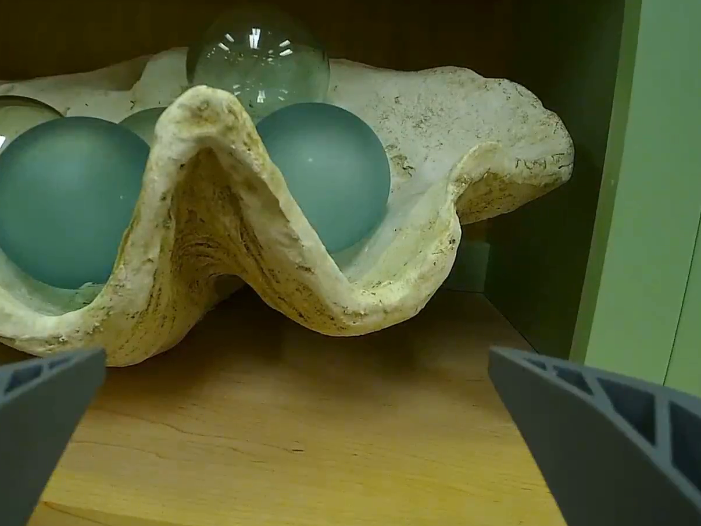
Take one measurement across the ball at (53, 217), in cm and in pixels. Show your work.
Physical span ~ 8.4 cm
Edge pixels: (33, 277), (87, 117)
Apparent span = sqrt((87 - 33)**2 + (277 - 117)**2) = 169 px
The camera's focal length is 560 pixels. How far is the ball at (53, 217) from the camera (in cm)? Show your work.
Distance from the camera = focal length * physical span / apparent span = 560 * 8.4 / 169 = 27.8 cm
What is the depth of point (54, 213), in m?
0.26
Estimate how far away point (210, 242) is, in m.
0.28
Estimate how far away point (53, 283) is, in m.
0.28
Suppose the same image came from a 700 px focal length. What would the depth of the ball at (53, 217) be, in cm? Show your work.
Distance from the camera = focal length * physical span / apparent span = 700 * 8.4 / 169 = 34.8 cm
